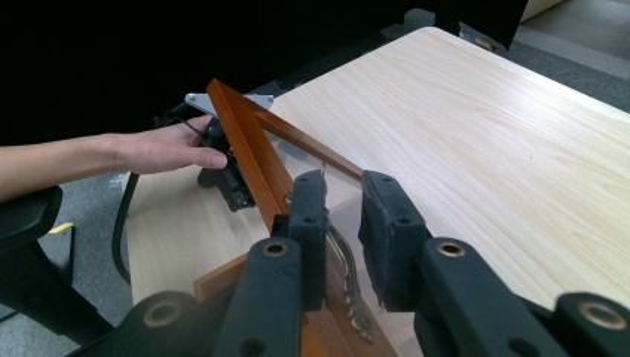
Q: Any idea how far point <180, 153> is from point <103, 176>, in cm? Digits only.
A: 161.3
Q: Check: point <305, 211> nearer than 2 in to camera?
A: no
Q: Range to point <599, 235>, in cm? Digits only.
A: 29.8
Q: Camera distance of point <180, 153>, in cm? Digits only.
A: 33.9
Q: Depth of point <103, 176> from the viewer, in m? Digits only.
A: 1.648
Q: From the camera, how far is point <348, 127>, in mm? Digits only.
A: 468
